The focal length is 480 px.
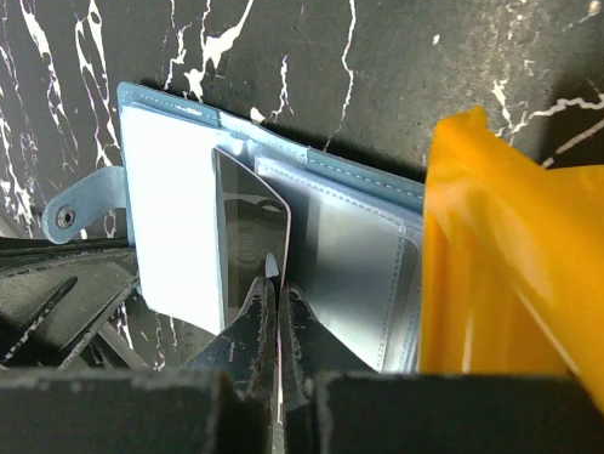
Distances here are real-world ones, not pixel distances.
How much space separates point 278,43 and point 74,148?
165 mm

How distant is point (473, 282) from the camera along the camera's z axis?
8.0 cm

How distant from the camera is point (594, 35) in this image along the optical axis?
3.42 inches

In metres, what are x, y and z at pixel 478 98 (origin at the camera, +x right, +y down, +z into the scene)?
(0.038, -0.028, 0.104)

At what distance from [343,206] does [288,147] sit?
2.5cm

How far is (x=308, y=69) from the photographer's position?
132 millimetres

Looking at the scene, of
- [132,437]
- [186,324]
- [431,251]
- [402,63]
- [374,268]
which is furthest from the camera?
[186,324]

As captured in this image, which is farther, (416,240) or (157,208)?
(157,208)

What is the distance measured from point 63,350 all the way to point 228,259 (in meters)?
0.115

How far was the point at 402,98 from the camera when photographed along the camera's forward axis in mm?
116

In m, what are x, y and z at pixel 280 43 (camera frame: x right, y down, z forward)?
(-0.006, -0.052, 0.135)

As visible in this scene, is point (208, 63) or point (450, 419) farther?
point (208, 63)

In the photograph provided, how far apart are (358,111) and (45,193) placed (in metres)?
0.260

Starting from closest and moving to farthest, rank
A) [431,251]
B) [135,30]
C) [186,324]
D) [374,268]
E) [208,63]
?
[431,251] → [374,268] → [208,63] → [135,30] → [186,324]

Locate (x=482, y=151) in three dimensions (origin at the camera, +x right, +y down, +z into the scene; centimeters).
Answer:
(2.9, -1.2, 7.8)

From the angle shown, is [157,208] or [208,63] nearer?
[208,63]

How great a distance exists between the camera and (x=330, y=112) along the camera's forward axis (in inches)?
5.19

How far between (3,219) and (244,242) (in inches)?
13.43

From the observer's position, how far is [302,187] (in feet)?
0.468

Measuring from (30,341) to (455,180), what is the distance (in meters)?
0.216

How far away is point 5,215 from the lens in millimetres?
395

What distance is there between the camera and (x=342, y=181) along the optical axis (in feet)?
0.447

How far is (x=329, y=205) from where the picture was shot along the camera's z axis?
5.47 inches
